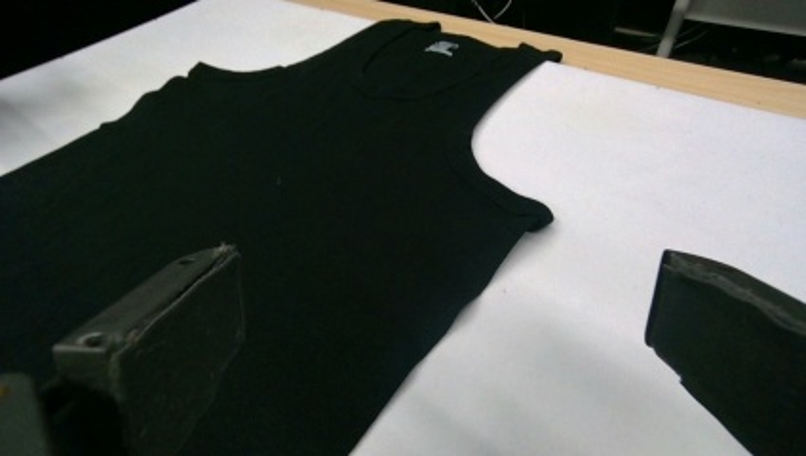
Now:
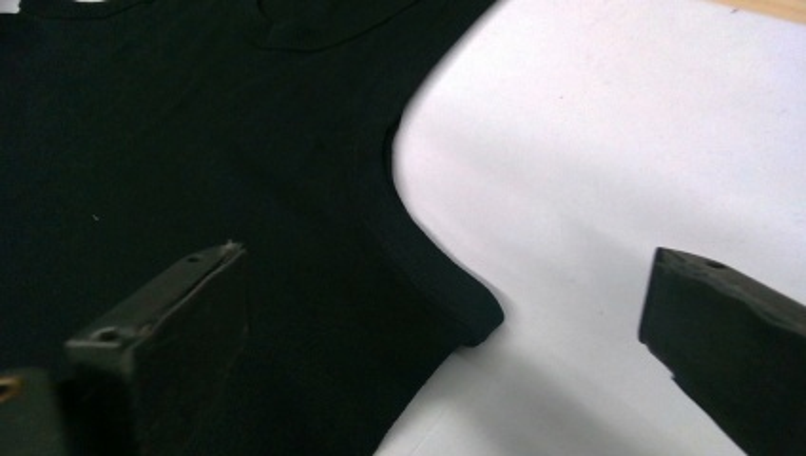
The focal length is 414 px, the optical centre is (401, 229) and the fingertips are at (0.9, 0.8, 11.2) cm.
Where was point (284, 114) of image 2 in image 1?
[396, 131]
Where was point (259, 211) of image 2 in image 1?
[389, 176]
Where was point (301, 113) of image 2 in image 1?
[407, 130]
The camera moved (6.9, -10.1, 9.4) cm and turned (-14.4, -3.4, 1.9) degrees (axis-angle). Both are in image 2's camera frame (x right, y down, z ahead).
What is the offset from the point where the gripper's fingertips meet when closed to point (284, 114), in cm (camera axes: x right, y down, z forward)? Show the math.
Match in image 1: (396, 131)
Lens distortion: small
With the camera's turn undone = (396, 131) rotated by (14.4, 3.4, -1.9) degrees = (416, 11)
Shift in x = 416 - 284 = 132 px
Pixels from centre = 416 - 401 = 15 px
Depth = (focal length * move right - pixels from centre * move ahead) / shift = (414 * 6.9 - 15 * 9.4) / 132 = (2856.6 - 141) / 132 = 2715.6 / 132 = 20.6 cm
Right of the camera = (x - centre x) * depth / focal length = (284 - 401) * 20.6 / 414 = -5.8 cm
Down from the camera = (y - centre y) * depth / focal length = (114 - 229) * 20.6 / 414 = -5.7 cm
Offset = (right, down, depth) - fingertips = (-5.8, -5.7, 20.6) - (0.9, 0.8, 11.2) = (-6.7, -6.5, 9.4) cm
Is that point where the fingertips would close? no
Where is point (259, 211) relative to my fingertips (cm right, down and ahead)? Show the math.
Match in image 1: (389, 176)
Lens distortion: small
With the camera's turn undone = (389, 176) rotated by (14.4, 3.4, -1.9) degrees = (410, 64)
Shift in x = 410 - 259 = 151 px
Pixels from centre = 410 - 401 = 9 px
Depth = (focal length * move right - pixels from centre * move ahead) / shift = (414 * 6.9 - 9 * 9.4) / 151 = (2856.6 - 84.6) / 151 = 2772 / 151 = 18.4 cm
Right of the camera = (x - centre x) * depth / focal length = (259 - 401) * 18.4 / 414 = -6.3 cm
Down from the camera = (y - centre y) * depth / focal length = (211 - 229) * 18.4 / 414 = -0.8 cm
Offset = (right, down, depth) - fingertips = (-6.3, -0.8, 18.4) - (0.9, 0.8, 11.2) = (-7.2, -1.6, 7.2) cm
Is that point where the fingertips would close? no
